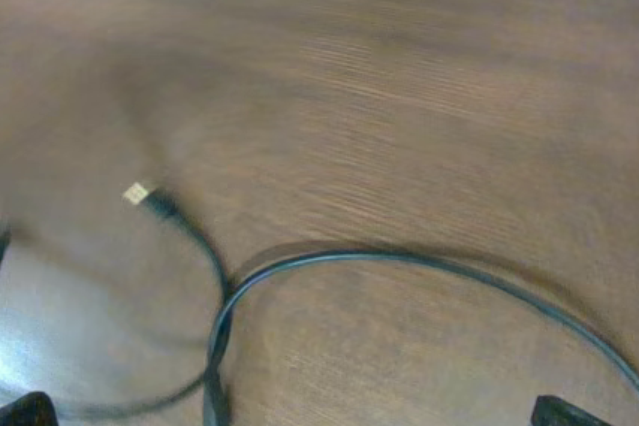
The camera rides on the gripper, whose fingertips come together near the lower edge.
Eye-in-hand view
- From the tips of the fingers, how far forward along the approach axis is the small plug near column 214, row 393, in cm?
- 16.5 cm.
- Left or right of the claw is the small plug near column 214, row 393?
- Left.
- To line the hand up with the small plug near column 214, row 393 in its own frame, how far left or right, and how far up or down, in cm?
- Left: 5.2 cm / down: 14.4 cm.
